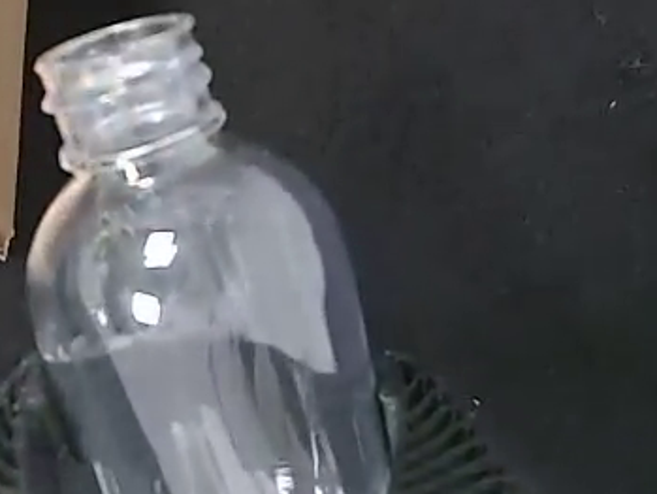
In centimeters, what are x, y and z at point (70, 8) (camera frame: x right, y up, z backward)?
(-5.8, 5.4, -19.0)

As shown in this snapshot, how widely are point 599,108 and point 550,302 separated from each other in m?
0.047

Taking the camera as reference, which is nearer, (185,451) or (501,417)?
(185,451)

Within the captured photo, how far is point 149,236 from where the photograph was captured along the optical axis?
4.46 inches

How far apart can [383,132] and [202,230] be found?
0.304 ft

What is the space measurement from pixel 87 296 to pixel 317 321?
0.032 meters

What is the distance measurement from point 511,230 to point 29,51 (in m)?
0.116

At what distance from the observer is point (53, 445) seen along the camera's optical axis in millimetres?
115

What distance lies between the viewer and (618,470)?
19.9cm

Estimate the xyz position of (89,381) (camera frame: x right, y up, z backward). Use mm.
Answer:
(-34, -19, -117)

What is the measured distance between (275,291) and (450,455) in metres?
0.032

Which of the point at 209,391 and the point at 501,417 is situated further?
the point at 501,417

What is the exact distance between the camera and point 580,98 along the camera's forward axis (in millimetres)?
208

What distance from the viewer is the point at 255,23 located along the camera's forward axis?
0.197 metres

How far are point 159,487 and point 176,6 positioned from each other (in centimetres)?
11.7

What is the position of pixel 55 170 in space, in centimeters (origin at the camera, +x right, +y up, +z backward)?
(-6.0, 1.7, -18.5)

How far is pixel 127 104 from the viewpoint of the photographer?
11.1 cm

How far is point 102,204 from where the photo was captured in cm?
11.4

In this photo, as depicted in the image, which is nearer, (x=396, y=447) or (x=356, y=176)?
(x=396, y=447)

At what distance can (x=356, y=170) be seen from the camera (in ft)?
0.646

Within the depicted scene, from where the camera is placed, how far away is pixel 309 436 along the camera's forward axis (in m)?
0.120
